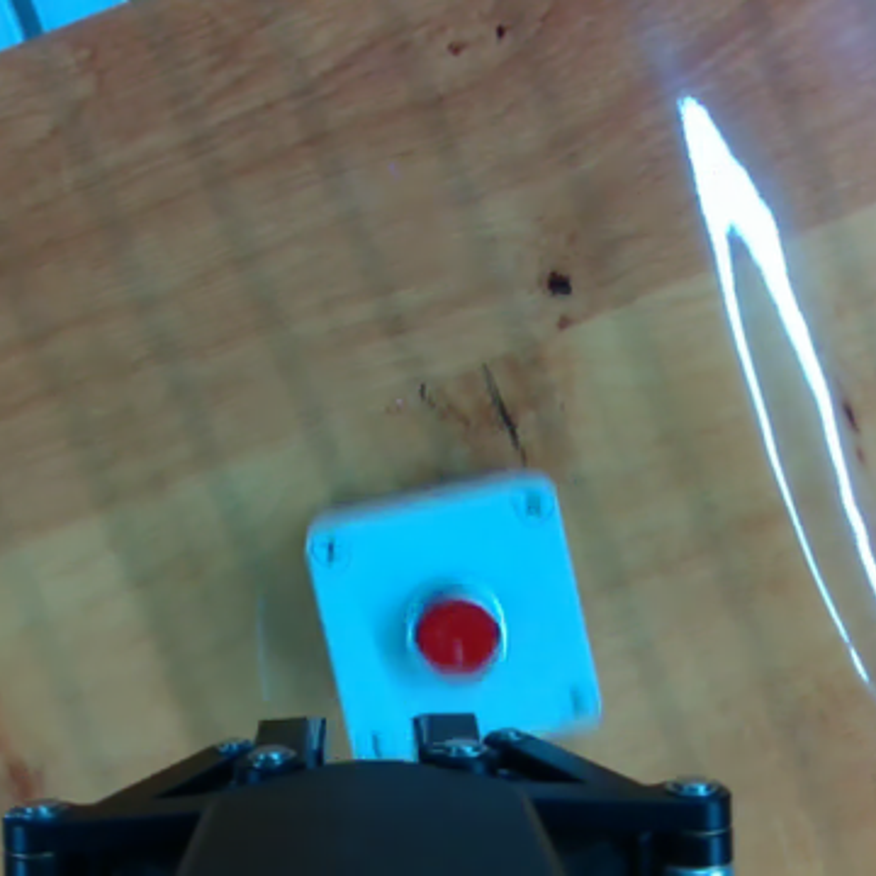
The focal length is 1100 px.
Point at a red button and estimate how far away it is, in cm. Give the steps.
Pixel: (458, 629)
Endpoints: (414, 636), (500, 636)
Apparent size = 500 − 414 = 86 px
Physical size ≈ 2.4 cm
Distance = focal length × physical size ÷ apparent size = 1100 × 2.4 ÷ 86 = 30.7 cm
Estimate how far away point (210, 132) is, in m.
0.390
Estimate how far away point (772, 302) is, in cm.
39.9
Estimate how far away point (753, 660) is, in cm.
40.8
